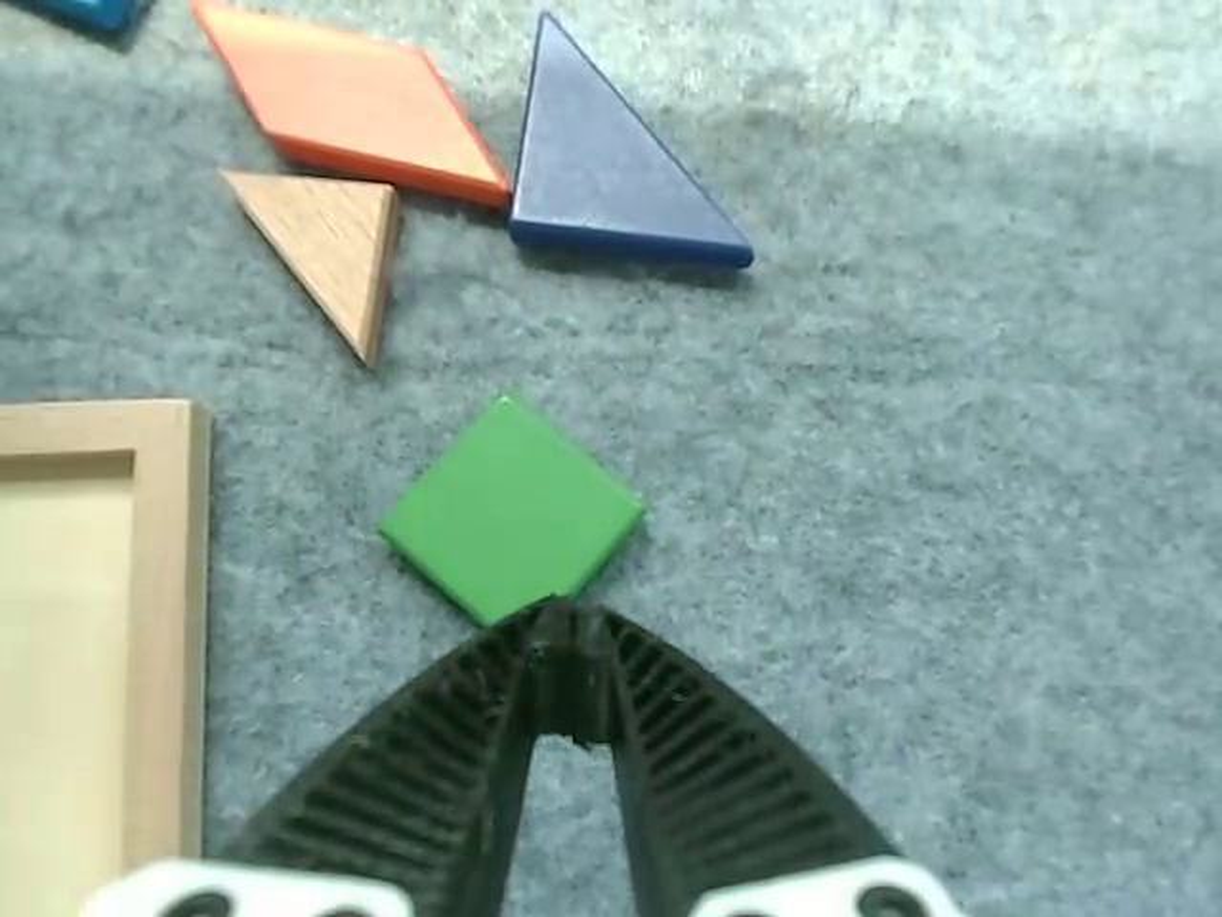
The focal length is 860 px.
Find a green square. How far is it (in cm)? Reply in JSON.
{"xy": [512, 509], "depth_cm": 15.7}
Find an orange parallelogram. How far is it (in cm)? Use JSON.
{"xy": [354, 106], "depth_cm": 17.0}
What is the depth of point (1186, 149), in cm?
18.4
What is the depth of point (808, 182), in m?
0.180
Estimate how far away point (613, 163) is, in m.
0.169
